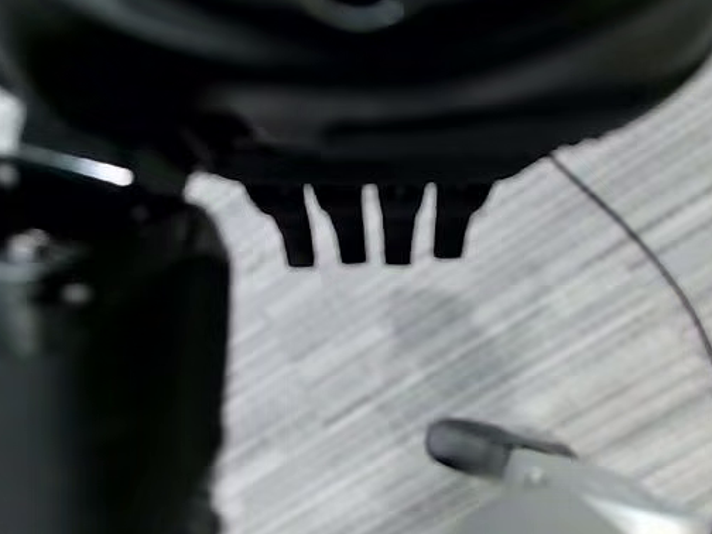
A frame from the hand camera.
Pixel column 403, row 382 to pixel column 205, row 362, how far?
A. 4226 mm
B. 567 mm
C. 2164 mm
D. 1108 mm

B.

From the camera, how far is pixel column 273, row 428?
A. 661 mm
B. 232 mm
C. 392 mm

A.

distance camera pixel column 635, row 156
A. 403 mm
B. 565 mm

B.

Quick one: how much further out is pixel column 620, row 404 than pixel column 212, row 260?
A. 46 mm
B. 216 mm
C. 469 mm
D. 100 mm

C.

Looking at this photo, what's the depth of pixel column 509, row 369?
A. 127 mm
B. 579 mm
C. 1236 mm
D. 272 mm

B.

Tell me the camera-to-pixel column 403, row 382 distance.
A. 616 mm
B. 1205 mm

A.

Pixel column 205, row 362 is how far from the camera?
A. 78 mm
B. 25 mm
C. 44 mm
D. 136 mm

A.

